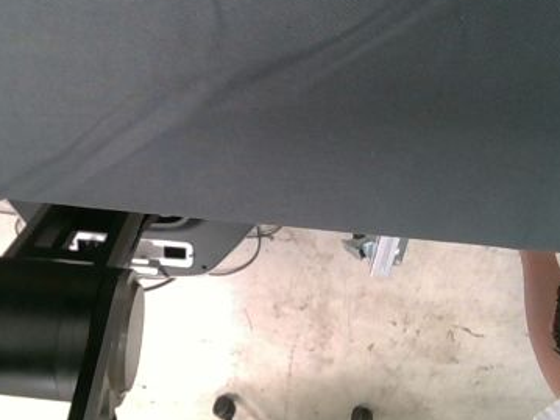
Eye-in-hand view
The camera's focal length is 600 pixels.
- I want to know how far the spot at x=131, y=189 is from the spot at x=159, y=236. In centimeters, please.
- 79.0 cm
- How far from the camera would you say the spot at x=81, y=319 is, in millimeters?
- 492 mm
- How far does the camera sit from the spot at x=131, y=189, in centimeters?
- 23.4 cm
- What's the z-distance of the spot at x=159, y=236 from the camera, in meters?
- 1.009 m
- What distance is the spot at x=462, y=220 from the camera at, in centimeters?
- 24.6 cm
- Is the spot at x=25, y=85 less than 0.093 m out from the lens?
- no
